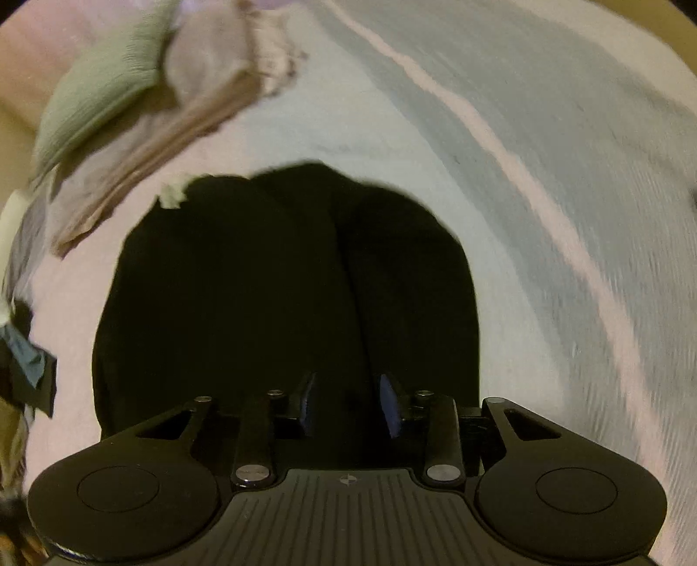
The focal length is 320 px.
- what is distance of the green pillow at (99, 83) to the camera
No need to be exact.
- ~14 inches
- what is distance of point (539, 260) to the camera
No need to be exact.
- ~8 inches
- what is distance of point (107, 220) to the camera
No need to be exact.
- ~22 inches
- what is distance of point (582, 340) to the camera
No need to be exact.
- ~7 inches
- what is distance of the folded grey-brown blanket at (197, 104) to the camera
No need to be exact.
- ~18 inches
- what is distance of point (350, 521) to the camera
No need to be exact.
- ~2 inches
